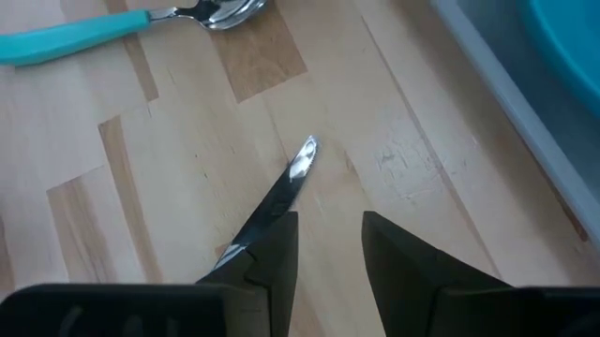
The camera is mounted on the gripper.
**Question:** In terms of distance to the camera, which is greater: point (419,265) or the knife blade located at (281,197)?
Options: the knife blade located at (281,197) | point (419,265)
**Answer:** the knife blade located at (281,197)

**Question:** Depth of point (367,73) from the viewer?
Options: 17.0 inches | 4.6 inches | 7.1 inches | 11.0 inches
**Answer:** 7.1 inches

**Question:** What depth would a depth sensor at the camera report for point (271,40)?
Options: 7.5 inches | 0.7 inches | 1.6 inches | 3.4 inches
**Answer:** 7.5 inches

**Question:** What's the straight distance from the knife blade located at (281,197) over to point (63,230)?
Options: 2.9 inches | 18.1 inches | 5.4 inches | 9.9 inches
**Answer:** 5.4 inches

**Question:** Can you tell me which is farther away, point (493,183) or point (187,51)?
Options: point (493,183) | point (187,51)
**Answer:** point (187,51)

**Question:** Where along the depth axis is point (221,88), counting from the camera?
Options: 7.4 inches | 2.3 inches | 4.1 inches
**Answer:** 7.4 inches

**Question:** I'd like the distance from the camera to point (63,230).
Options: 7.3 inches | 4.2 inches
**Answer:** 7.3 inches

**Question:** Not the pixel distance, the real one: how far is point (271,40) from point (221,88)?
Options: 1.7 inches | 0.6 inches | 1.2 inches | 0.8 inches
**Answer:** 1.7 inches

